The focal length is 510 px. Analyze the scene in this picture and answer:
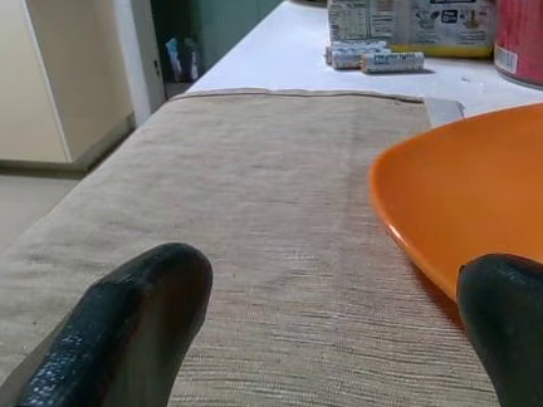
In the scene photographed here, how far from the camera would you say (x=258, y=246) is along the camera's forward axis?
187mm

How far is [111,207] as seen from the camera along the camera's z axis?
21.5cm

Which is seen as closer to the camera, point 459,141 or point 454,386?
point 454,386

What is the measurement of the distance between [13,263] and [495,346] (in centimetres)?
16.3

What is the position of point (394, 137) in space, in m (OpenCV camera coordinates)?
(0.067, -0.036, 0.272)

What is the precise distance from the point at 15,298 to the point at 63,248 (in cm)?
2.9

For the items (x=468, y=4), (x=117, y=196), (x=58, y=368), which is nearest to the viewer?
(x=58, y=368)

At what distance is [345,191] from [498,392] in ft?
0.456

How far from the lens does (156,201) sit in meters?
0.219

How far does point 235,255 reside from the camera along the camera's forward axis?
18.3 cm

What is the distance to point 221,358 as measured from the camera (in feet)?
0.458

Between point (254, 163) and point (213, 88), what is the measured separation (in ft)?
0.442

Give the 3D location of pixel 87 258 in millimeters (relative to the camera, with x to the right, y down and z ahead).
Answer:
(-67, 20, 183)

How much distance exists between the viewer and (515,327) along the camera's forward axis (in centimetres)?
8.0

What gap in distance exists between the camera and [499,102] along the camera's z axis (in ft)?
1.054

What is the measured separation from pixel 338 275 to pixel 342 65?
263 mm

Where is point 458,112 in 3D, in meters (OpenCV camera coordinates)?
(0.114, -0.056, 0.304)

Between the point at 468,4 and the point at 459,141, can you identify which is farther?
the point at 468,4

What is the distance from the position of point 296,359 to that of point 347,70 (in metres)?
0.294

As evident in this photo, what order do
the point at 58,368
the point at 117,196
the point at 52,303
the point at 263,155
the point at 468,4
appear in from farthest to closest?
1. the point at 468,4
2. the point at 263,155
3. the point at 117,196
4. the point at 52,303
5. the point at 58,368

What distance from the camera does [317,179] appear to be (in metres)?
0.232

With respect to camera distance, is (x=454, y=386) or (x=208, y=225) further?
(x=208, y=225)

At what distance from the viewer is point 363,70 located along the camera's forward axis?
0.385 meters
